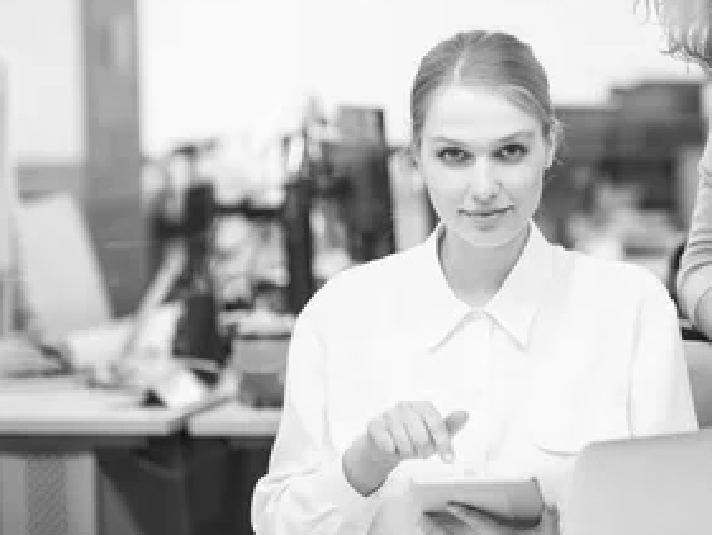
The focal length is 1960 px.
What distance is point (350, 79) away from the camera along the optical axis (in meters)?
4.87

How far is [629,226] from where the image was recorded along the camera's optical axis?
17.6 feet

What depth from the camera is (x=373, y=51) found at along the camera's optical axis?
4.82 meters

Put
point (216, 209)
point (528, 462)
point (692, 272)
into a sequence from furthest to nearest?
point (216, 209), point (692, 272), point (528, 462)

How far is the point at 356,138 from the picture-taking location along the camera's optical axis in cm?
432

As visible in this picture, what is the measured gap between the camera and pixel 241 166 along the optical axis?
499 cm

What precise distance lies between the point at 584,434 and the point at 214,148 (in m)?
2.62

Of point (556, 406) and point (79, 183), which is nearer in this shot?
point (556, 406)

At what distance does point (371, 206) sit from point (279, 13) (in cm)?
102

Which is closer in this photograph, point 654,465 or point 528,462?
point 654,465

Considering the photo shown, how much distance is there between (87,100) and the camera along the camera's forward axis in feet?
19.3

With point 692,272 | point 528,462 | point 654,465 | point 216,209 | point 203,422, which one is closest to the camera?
point 654,465

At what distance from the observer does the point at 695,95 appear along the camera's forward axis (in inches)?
171

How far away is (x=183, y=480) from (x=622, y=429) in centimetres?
188

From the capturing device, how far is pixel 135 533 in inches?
175

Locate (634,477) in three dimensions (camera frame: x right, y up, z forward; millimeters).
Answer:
(291, -219, 2043)

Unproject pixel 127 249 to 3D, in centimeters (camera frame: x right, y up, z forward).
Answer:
(-63, 5, 551)

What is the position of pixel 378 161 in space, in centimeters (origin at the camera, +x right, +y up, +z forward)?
(5, 23, 418)

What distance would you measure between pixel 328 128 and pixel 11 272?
111 centimetres

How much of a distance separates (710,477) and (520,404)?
66 centimetres

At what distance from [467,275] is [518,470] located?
29 cm

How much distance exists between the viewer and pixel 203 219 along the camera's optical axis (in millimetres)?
5052

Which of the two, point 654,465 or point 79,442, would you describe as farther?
point 79,442
